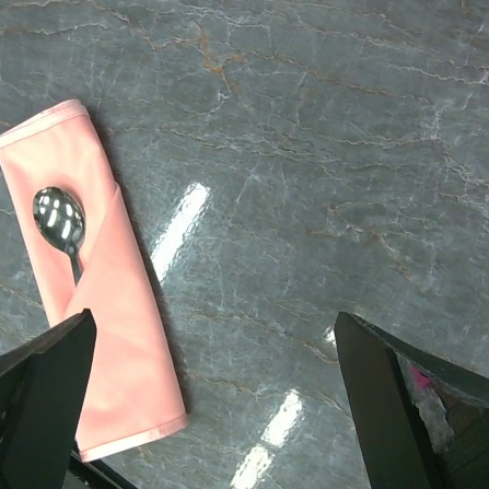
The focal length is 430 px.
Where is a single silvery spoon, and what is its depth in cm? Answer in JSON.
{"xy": [60, 220], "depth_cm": 30.6}
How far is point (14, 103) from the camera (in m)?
0.336
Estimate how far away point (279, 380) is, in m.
0.302
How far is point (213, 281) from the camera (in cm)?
30.9
